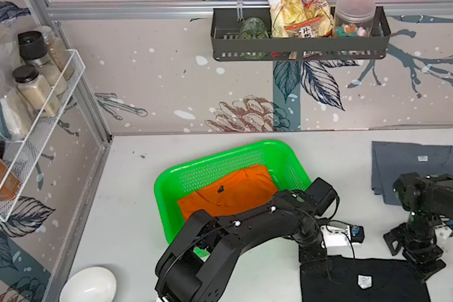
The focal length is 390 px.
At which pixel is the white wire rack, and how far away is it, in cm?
(26, 74), 75.7 cm
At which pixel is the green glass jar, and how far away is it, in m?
(253, 26), 0.915 m
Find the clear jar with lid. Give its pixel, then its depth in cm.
(355, 11), 83.9 cm
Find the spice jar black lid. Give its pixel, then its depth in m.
(32, 45), 0.798 m
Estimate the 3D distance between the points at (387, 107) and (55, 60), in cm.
92.4
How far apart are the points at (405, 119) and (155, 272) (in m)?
0.982
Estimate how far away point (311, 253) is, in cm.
86.3
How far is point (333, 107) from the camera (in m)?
1.239
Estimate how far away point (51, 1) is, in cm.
93.7
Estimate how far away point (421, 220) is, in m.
0.788
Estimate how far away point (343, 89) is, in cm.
120.5
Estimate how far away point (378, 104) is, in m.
1.236
